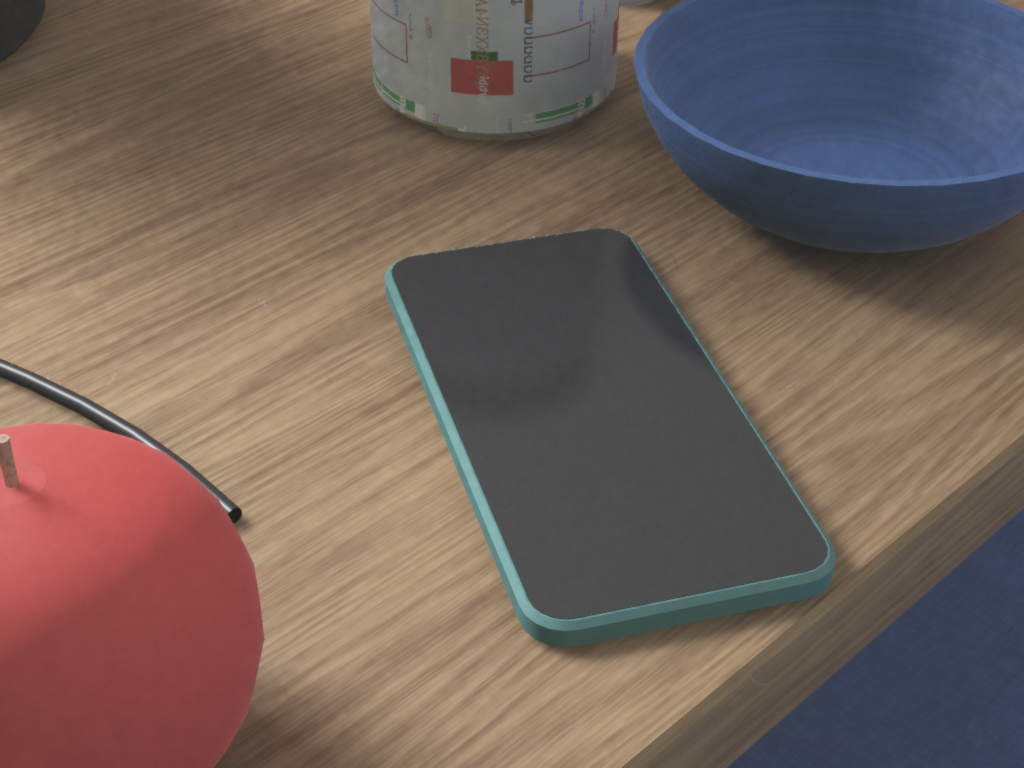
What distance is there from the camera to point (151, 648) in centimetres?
29.6

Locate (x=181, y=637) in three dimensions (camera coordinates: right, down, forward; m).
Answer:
(-0.058, 0.045, 0.300)

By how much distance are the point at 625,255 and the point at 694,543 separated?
4.84 inches

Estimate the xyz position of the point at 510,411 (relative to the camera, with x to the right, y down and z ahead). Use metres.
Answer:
(0.000, 0.007, 0.431)

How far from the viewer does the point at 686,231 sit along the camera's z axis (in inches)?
20.33

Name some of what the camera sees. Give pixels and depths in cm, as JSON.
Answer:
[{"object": "phone", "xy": [600, 440], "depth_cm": 42.2}]

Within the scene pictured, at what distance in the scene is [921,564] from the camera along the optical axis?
0.42 m

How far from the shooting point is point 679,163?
0.49 metres

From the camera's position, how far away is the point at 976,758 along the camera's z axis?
3.760ft

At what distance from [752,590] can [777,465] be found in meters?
0.04

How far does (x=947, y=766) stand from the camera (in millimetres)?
1140

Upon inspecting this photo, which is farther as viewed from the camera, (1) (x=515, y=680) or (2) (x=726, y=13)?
(2) (x=726, y=13)

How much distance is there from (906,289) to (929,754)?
2.403 ft

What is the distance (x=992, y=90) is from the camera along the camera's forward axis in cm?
54.3

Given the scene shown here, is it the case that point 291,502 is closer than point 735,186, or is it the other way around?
point 291,502

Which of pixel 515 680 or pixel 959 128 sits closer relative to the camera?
pixel 515 680

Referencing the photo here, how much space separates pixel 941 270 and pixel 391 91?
0.618 ft

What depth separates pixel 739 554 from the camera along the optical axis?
0.39 meters
